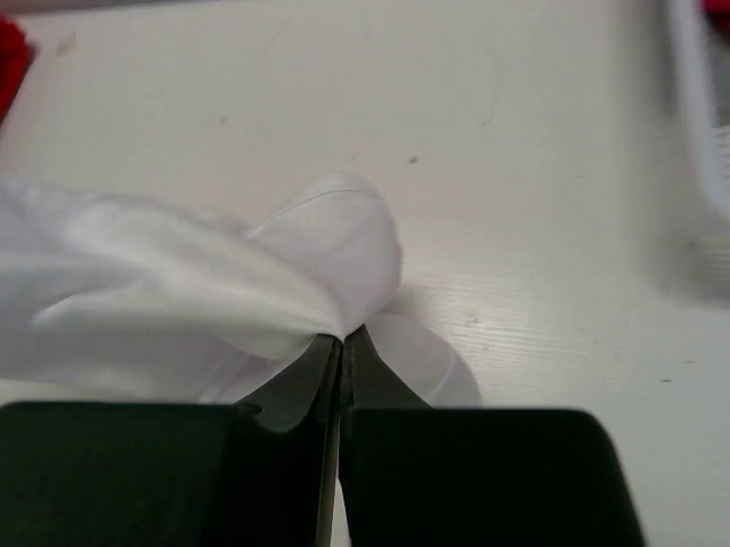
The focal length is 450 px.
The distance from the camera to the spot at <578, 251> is 0.358 metres.
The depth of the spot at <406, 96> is 0.430 metres.
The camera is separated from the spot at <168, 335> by 0.234 metres.
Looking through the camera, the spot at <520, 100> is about 0.406 metres away.
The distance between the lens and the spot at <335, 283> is 0.236 metres.
